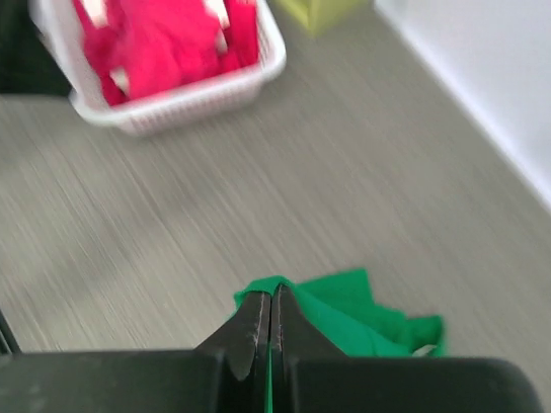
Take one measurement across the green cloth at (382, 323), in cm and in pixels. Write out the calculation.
Physical size ≈ 23.6 cm
Edge pixels: (275, 276), (443, 350)
Size in the image = sqrt((443 - 275)^2 + (350 - 276)^2) = 184 px
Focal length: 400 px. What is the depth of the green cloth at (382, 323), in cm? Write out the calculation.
Distance from the camera = focal length * physical size / size in the image = 400 * 23.6 / 184 = 51.3 cm
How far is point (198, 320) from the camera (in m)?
0.504
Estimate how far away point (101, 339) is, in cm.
49.2
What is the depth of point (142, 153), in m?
0.559
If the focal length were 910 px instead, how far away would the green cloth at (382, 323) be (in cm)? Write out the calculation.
Distance from the camera = focal length * physical size / size in the image = 910 * 23.6 / 184 = 116.7 cm
